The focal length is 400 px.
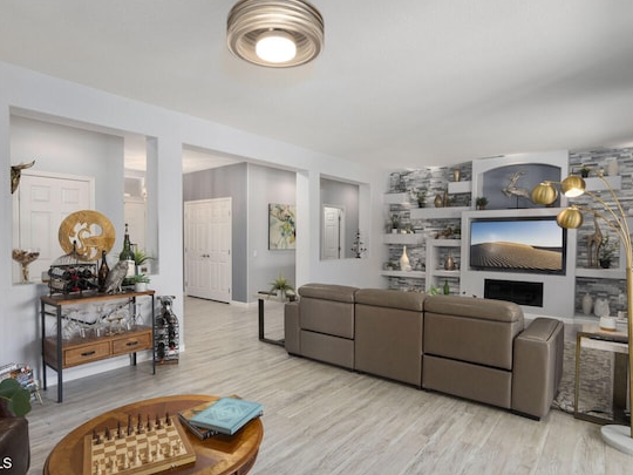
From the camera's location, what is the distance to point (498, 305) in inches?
119

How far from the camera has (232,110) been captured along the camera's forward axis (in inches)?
165

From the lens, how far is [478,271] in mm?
6949

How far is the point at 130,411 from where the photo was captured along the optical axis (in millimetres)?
1836

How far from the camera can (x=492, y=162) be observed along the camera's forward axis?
22.6ft

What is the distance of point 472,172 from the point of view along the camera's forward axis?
23.3 feet

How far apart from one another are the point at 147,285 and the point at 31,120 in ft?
7.49

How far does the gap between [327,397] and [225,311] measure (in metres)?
3.80

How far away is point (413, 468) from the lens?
7.59 ft

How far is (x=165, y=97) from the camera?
3774 millimetres

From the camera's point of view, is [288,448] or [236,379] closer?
[288,448]

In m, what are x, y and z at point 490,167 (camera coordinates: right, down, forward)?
(2.99, -1.21, 6.90)

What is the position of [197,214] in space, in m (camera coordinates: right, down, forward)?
(-2.44, -0.48, 8.01)

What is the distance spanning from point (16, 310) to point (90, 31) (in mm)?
2285

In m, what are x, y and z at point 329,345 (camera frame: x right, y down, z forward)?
(0.13, 1.06, 3.91)

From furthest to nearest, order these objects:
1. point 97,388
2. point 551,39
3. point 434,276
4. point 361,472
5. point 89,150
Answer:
point 434,276 → point 89,150 → point 97,388 → point 551,39 → point 361,472

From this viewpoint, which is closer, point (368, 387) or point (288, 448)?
point (288, 448)

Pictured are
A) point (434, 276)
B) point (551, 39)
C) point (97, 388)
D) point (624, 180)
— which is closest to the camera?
point (551, 39)

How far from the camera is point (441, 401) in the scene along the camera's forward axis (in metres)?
3.23

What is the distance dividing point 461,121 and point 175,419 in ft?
14.1

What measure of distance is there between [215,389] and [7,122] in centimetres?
273

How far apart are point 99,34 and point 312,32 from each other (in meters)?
1.74

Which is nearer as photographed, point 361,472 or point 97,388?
point 361,472
